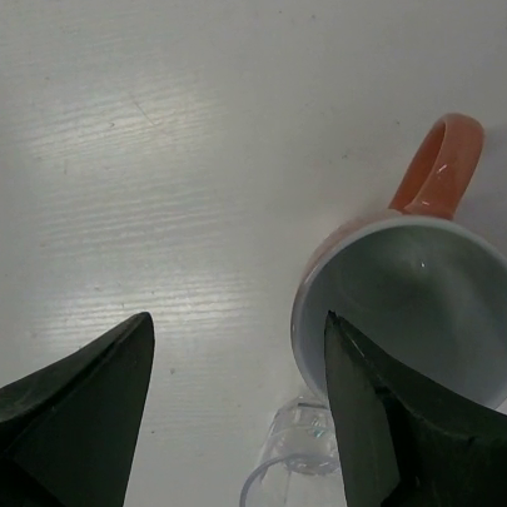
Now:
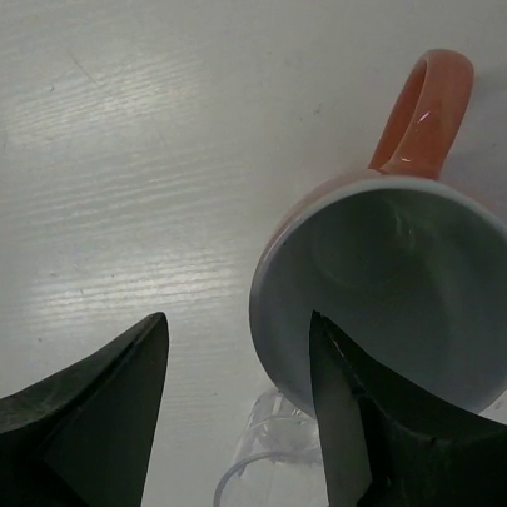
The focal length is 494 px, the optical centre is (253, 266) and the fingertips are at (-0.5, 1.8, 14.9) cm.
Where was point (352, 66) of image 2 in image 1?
[378, 120]
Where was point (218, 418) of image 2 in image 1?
[240, 428]
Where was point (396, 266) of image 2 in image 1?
[411, 293]
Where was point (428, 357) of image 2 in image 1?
[439, 369]
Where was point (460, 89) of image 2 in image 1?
[472, 146]
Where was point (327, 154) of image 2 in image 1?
[353, 193]
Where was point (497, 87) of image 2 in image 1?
[505, 142]
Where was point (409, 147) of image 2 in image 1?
[429, 192]
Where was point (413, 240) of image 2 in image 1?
[428, 272]
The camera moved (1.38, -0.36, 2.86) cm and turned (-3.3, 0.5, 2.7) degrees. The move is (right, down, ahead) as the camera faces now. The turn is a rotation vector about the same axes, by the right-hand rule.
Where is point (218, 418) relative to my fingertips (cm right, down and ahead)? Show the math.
Same point in image 1: (240, 428)
Lens distortion: small
Without the rotation = (240, 428) rotated by (3.3, -0.5, -2.7) degrees = (243, 398)
Disparity in x = 243 − 218 = 25 px
Pixels from centre = 243 − 253 = -10 px
Depth = (focal length × move right − pixels from centre × move ahead) ÷ disparity = (494 × 1.38 − (-10) × 2.86) ÷ 25 = (681.72 − (-28.6)) ÷ 25 = 710.32 ÷ 25 = 28.4 cm
Right of the camera = (x − centre x) × depth ÷ focal length = (218 − 253) × 28.4 ÷ 494 = -2.0 cm
Down from the camera = (y − centre y) × depth ÷ focal length = (418 − 266) × 28.4 ÷ 494 = 8.7 cm
Offset = (right, down, depth) − fingertips = (-2.0, 8.7, 28.4) − (-0.5, 1.8, 14.9) = (-1.5, 6.9, 13.5) cm
Is that point where the fingertips would close? no
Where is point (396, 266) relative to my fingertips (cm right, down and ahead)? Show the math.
Same point in image 1: (411, 293)
Lens distortion: small
Without the rotation = (411, 293) rotated by (3.3, -0.5, -2.7) degrees = (407, 257)
Disparity in x = 407 − 396 = 11 px
Pixels from centre = 407 − 253 = 154 px
Depth = (focal length × move right − pixels from centre × move ahead) ÷ disparity = (494 × 1.38 − 154 × 2.86) ÷ 11 = (681.72 − 440.44) ÷ 11 = 241.28 ÷ 11 = 21.9 cm
Right of the camera = (x − centre x) × depth ÷ focal length = (396 − 253) × 21.9 ÷ 494 = 6.3 cm
Down from the camera = (y − centre y) × depth ÷ focal length = (266 − 266) × 21.9 ÷ 494 = 0.0 cm
Offset = (right, down, depth) − fingertips = (6.3, 0.0, 21.9) − (-0.5, 1.8, 14.9) = (6.8, -1.8, 7.0) cm
Is that point where the fingertips would close? no
